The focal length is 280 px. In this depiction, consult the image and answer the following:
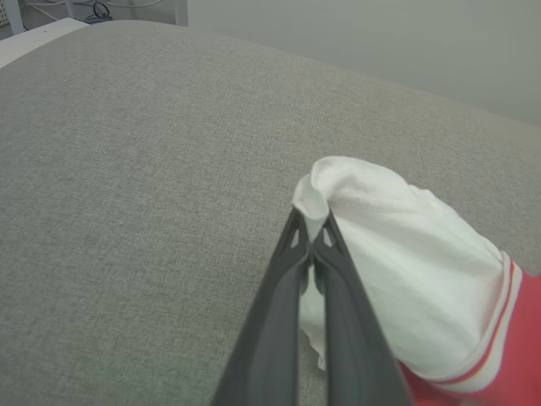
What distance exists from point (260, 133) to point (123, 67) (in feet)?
0.544

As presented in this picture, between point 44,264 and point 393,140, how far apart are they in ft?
0.944

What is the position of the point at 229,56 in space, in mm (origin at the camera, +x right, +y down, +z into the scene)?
(-50, -179, 333)

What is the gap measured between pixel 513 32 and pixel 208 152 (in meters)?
0.627

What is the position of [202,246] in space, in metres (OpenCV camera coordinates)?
(-0.042, 0.027, 0.179)

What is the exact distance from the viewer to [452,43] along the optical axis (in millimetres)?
495

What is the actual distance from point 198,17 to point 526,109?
30.29 inches

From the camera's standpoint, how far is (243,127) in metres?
0.247

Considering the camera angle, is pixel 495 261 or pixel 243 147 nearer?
pixel 495 261

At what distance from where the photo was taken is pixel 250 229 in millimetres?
189

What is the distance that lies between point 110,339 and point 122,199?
0.086 metres

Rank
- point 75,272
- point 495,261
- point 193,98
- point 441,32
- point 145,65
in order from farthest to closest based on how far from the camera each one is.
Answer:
point 441,32, point 145,65, point 193,98, point 75,272, point 495,261

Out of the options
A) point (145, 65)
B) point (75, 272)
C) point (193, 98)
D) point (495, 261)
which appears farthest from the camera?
point (145, 65)

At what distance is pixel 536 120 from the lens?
0.558m

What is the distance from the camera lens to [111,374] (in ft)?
0.464

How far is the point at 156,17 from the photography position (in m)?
1.230

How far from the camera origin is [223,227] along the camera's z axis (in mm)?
188

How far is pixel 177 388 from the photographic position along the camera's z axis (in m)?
0.141

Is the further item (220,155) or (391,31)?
(391,31)

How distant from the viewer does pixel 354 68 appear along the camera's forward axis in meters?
0.584

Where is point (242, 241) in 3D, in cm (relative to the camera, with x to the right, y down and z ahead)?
(-1.8, 2.4, 18.3)

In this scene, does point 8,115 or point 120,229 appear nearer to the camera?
point 120,229

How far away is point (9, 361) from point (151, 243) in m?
0.083
